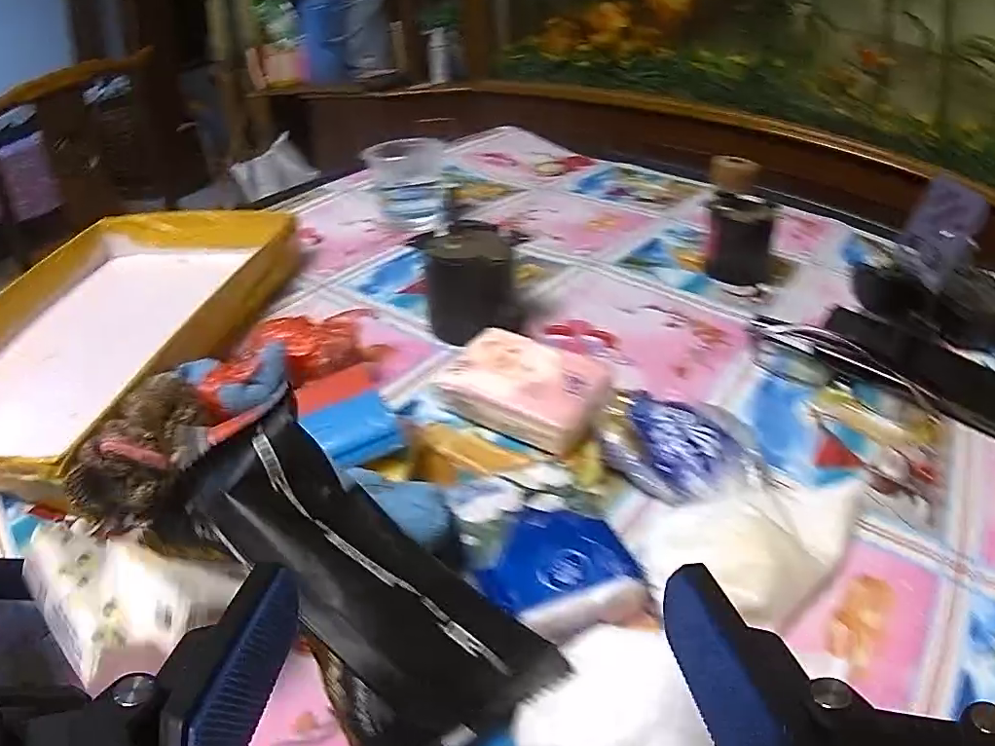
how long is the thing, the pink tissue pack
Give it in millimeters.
77

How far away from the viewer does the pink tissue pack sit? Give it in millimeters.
290

